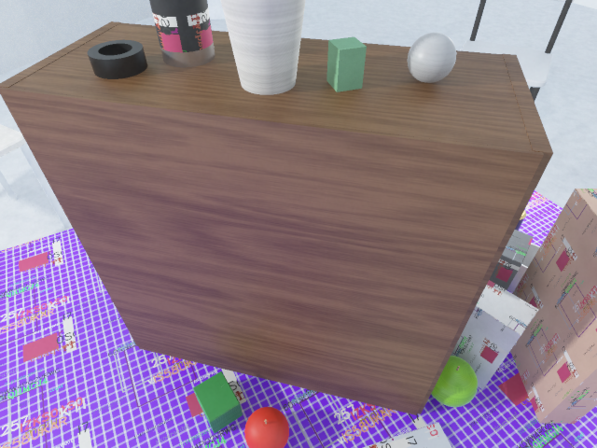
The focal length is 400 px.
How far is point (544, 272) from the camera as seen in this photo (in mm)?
599

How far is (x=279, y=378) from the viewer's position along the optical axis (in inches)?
25.49

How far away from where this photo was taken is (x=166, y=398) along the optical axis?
64.0 cm

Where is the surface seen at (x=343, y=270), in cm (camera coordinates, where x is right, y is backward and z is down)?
(4.9, -43.2, 5.0)

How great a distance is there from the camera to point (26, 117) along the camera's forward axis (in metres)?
0.393

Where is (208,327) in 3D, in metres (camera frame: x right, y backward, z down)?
(-0.132, -0.590, 0.151)

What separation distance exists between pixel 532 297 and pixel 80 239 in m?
0.661

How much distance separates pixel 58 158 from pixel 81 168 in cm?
2.6

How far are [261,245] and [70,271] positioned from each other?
588 millimetres

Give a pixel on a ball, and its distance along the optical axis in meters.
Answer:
[432, 57], 0.350 meters

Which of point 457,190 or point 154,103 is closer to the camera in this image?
point 457,190

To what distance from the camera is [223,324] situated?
57.3 cm

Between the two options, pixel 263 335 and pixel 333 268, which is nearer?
pixel 333 268

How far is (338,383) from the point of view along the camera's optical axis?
0.609 meters

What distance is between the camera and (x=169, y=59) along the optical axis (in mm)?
409

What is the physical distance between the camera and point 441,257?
0.385 m

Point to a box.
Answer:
(492, 330)

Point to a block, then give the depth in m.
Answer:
[345,63], 0.352 m

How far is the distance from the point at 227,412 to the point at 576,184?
7.020 feet

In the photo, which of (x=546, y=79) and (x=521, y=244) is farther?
(x=546, y=79)
